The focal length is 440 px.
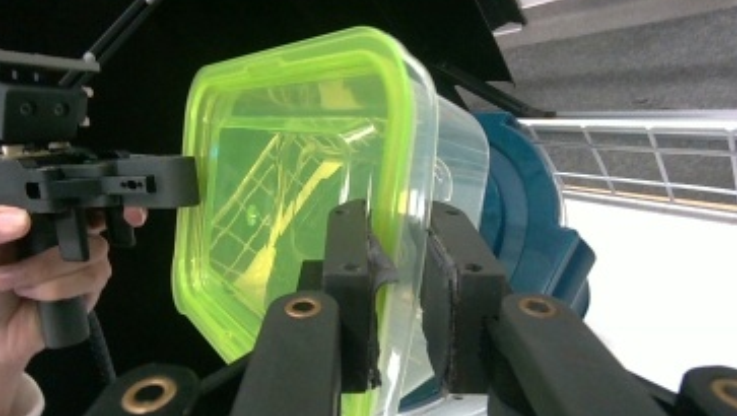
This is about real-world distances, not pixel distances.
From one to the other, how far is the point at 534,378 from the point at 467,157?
0.343ft

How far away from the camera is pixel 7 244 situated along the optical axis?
0.222 meters

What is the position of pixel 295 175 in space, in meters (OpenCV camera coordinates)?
(-0.031, -0.014, 0.185)

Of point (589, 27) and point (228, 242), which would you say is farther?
point (589, 27)

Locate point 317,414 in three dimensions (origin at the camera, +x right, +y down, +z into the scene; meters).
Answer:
(-0.006, 0.023, 0.048)

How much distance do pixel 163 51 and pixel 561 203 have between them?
1176 mm

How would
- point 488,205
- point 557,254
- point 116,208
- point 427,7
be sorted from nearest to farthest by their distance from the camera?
point 557,254, point 488,205, point 116,208, point 427,7

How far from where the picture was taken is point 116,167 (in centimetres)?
20.6

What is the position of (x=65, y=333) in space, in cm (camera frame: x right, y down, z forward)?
(-17.6, 7.3, 24.9)

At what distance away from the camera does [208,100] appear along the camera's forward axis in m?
0.197

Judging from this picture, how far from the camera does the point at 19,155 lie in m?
0.226

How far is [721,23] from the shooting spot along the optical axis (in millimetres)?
1325

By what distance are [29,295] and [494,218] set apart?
24.7 cm

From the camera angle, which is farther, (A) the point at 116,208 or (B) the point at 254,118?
(A) the point at 116,208

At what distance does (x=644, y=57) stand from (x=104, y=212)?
5.352 feet

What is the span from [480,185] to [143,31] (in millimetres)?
1146

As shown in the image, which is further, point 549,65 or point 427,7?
point 549,65

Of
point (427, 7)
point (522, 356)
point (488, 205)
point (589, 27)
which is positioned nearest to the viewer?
point (522, 356)

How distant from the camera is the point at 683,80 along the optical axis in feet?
4.222

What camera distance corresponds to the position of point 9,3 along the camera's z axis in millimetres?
892

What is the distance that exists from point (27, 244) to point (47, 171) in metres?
0.065

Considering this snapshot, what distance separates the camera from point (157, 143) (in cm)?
114.0

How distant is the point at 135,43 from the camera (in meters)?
1.044
